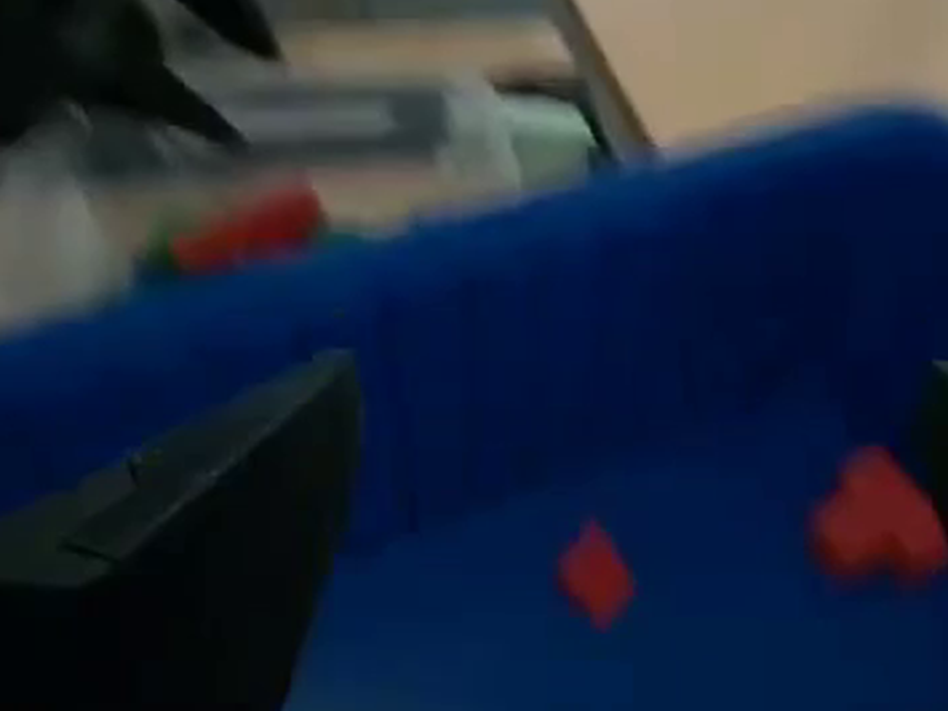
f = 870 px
Query: how far from the flat-faced red plastic block located at (596, 581) are the gripper tips right now
A: 515 mm B: 363 mm C: 730 mm
Result: B
